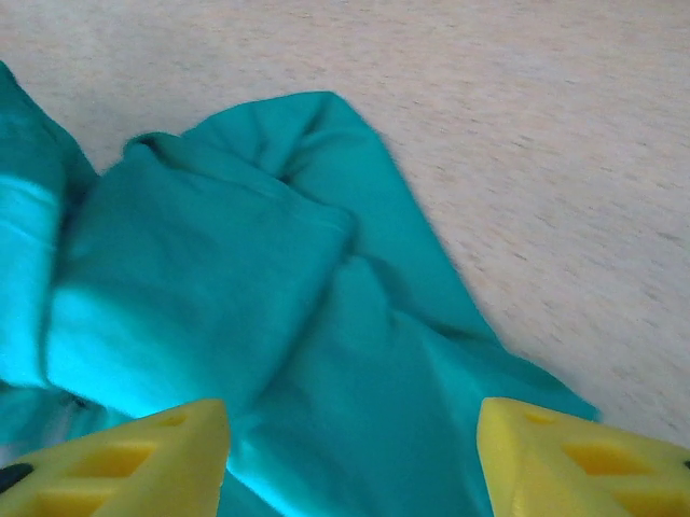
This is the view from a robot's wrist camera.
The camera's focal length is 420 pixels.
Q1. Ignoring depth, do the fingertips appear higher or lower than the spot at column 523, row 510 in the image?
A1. Higher.

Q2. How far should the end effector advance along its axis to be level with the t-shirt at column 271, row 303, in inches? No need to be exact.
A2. ~4in.

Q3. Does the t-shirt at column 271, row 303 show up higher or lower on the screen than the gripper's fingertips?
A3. Higher.

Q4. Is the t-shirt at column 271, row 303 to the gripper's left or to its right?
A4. Left.

